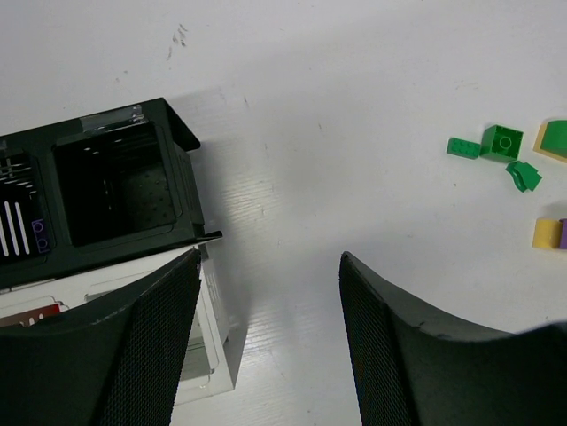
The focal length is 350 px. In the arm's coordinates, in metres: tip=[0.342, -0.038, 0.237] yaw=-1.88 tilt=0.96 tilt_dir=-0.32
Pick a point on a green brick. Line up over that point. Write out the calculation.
Green brick: at (500, 141)
Where the gripper would land: (275, 247)
Offset right in the picture ≈ 0.241 m
Offset up in the picture ≈ 0.116 m
Picture right, in the arm's axes = (cos(yaw), sin(yaw)) = (cos(-1.88), sin(-1.88)) = (-0.304, -0.953)
Picture up, in the arm's axes = (-sin(yaw), cos(yaw)) = (0.953, -0.304)
Move = offset right × picture right + offset up × picture up = 0.241 × (-0.304, -0.953) + 0.116 × (0.953, -0.304) = (0.037, -0.265) m
Target = tip + move = (0.342, -0.038) + (0.037, -0.265) = (0.379, -0.303) m
Distance to move = √(0.037² + (-0.265)²) = 0.268 m
Lined up before the move (within 0.02 m)? 0.268 ≥ 0.02, so no
